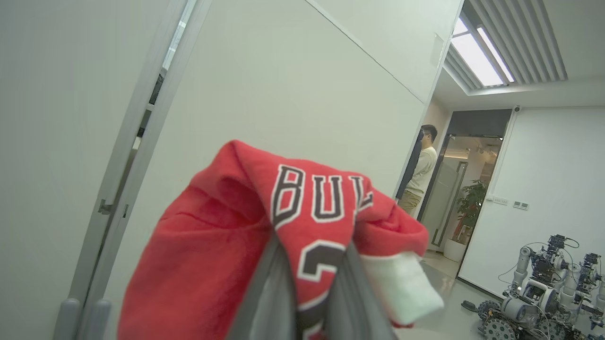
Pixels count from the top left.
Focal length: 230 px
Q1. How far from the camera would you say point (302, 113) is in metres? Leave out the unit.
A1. 0.793

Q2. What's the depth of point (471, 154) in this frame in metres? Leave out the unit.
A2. 3.782

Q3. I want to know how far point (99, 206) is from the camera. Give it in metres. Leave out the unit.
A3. 0.558

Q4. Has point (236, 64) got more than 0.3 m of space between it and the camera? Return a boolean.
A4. True

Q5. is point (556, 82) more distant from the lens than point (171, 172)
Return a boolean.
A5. True

